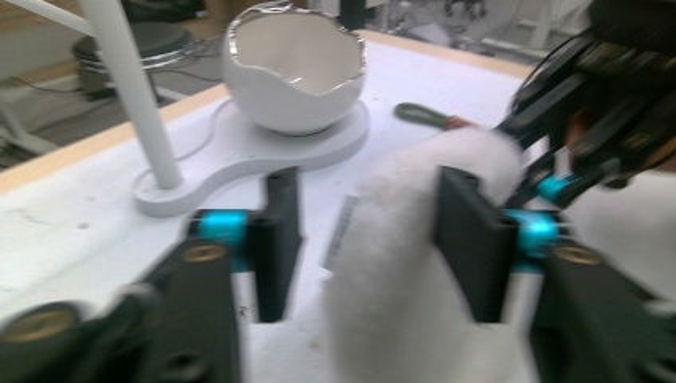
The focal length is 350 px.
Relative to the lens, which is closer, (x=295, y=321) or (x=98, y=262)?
(x=295, y=321)

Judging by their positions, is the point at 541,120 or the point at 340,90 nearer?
the point at 541,120

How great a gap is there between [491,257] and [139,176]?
0.291 meters

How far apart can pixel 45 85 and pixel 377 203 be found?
2.350 m

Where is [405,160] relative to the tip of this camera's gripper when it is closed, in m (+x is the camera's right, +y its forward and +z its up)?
(0.015, 0.016, 0.018)

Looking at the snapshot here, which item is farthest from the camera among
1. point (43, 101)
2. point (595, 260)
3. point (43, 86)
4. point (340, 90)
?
point (43, 86)

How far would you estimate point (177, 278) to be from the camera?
64 millimetres

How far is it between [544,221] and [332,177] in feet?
0.785

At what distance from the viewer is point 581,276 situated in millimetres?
64

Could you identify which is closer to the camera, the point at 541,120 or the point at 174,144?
the point at 541,120

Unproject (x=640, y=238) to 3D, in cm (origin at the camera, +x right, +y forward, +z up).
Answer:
(23.4, 26.4, -3.7)

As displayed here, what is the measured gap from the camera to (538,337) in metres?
0.072

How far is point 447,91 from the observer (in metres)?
0.470

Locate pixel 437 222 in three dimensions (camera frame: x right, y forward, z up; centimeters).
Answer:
(3.3, 11.2, -1.0)

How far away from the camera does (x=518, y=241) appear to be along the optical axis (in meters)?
0.077

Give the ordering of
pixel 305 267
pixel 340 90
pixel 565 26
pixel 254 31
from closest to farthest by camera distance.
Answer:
pixel 305 267 → pixel 340 90 → pixel 254 31 → pixel 565 26

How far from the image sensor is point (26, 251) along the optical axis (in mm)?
243

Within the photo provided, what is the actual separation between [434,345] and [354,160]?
21.7 centimetres

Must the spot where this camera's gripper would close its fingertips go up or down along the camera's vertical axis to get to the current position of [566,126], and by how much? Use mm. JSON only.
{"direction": "up", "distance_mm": 45}

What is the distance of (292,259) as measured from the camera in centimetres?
9.7

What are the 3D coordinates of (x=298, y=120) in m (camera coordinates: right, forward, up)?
(-0.033, 0.306, 0.062)

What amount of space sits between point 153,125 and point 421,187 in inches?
8.37

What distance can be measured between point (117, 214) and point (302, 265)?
15.8 cm

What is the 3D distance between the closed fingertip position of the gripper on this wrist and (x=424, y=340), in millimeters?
64

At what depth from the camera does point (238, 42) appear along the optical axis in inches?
11.99

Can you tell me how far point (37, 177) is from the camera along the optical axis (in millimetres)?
311

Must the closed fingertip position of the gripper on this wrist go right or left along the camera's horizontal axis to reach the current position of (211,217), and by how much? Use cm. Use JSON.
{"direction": "left", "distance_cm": 4.2}
